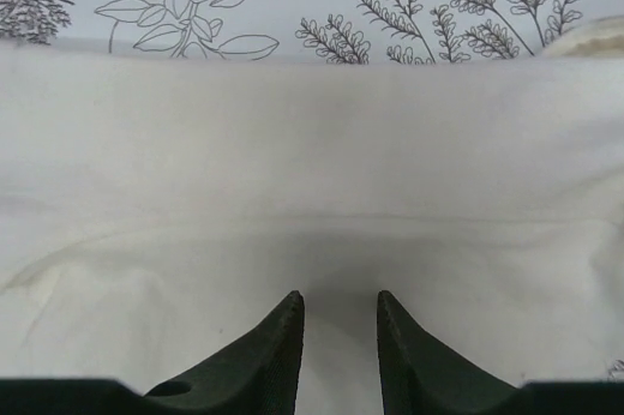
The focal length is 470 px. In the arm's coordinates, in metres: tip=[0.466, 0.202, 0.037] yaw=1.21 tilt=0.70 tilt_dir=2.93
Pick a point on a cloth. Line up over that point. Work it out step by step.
Cloth: at (147, 202)
Going straight down, the gripper lands at: (344, 289)
Gap right in the image ~ -0.067 m
Gap up in the image ~ 0.030 m
Image right, in the arm's axes = (cos(yaw), sin(yaw)) = (cos(1.21), sin(1.21)) = (0.353, 0.936)
Image up, in the arm's axes = (-sin(yaw), cos(yaw)) = (-0.936, 0.353)
Move = gap right * image right + gap up * image up = -0.067 * (0.353, 0.936) + 0.030 * (-0.936, 0.353) = (-0.052, -0.052) m
Goal = tip + move = (0.466, 0.202) + (-0.052, -0.052) = (0.414, 0.150) m
Length of the move = sqrt((-0.052)**2 + (-0.052)**2) = 0.074 m
Lined up before the move (within 0.02 m)? 0.074 >= 0.02, so no
